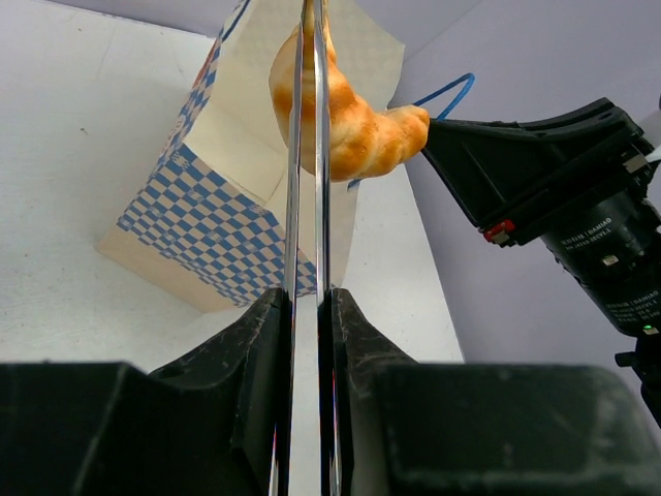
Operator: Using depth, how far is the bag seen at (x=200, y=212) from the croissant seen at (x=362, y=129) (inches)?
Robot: 6.1 in
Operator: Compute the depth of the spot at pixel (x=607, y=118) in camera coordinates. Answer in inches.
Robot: 8.6 in
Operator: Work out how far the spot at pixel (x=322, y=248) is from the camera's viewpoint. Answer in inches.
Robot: 5.7 in
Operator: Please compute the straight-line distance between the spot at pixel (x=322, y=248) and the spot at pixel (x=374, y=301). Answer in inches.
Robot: 22.6 in
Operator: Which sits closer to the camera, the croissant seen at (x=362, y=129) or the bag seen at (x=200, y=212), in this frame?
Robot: The croissant
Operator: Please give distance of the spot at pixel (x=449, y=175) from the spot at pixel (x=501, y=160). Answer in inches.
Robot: 1.3 in
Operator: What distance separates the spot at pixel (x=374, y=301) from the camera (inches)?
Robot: 27.8 in
